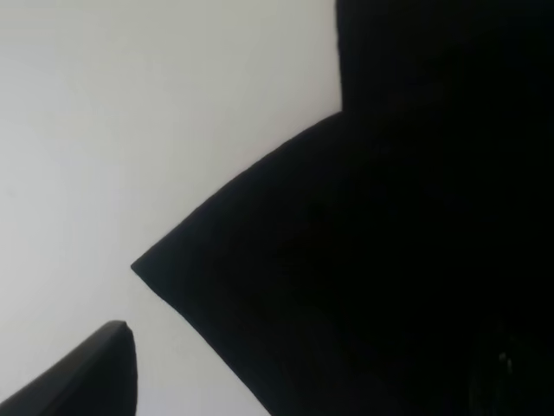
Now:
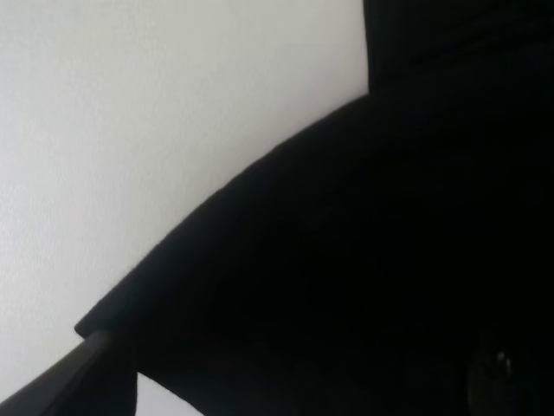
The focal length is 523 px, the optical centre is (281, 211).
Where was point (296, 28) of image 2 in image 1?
[287, 90]
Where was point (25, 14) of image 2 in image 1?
[115, 71]
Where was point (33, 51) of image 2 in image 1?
[117, 95]
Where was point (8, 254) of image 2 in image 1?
[77, 233]
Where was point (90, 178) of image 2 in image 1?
[143, 181]
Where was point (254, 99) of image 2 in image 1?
[258, 133]
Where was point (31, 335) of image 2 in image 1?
[85, 296]
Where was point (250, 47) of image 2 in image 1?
[257, 100]
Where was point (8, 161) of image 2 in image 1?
[88, 166]
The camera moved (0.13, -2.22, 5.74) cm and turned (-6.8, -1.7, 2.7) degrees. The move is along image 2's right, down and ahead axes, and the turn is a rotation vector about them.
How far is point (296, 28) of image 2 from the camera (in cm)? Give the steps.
In image 1: (287, 90)
Lens distortion: small
With the camera's turn undone = (287, 90) rotated by (6.8, 1.7, -2.7) degrees = (296, 22)
Shift in y = 22 − 28 = -6 px, too small to triangulate
Depth by eye ≈ 10.9 cm
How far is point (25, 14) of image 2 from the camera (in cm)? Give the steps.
In image 1: (115, 71)
Lens distortion: small
With the camera's turn undone = (115, 71) rotated by (6.8, 1.7, -2.7) degrees = (118, 12)
Shift in x = 118 − 25 = 93 px
Pixels from centre = 118 − 281 = -163 px
Depth = (focal length × move right − pixels from centre × move ahead) ÷ shift = (523 × 0.13 − (-163) × 5.74) ÷ 93 = (67.99 − (-935.62)) ÷ 93 = 1003.61 ÷ 93 = 10.8 cm
